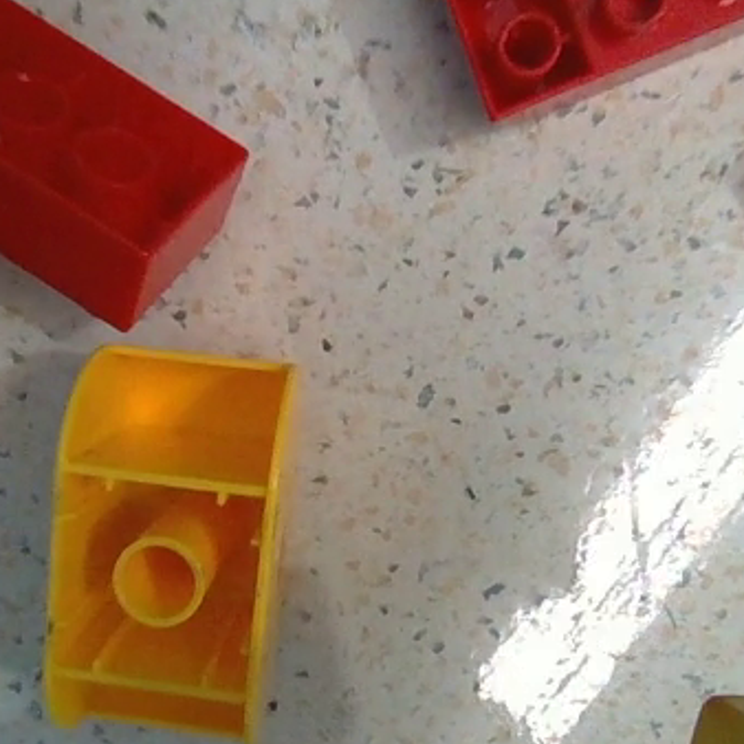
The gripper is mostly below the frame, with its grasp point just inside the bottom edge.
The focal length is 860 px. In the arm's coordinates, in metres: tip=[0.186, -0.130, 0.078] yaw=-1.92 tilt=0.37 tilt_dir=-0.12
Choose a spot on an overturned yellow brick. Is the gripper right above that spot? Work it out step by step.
Overturned yellow brick: at (166, 544)
Going straight down, the gripper lands at: (325, 571)
Offset right in the image ≈ -0.020 m
Offset up in the image ≈ 0.014 m
Image right, in the arm's axes = (cos(yaw), sin(yaw)) = (cos(-1.92), sin(-1.92)) = (-0.342, -0.940)
Image up, in the arm's axes = (-sin(yaw), cos(yaw)) = (0.940, -0.342)
Move = offset right × image right + offset up × image up = -0.020 × (-0.342, -0.940) + 0.014 × (0.940, -0.342) = (0.020, 0.014) m
Target = tip + move = (0.186, -0.130) + (0.020, 0.014) = (0.206, -0.116) m
Length of the move = √(0.020² + 0.014²) = 0.024 m
Lined up (within 0.02 m)? 0.024 ≥ 0.02, so no
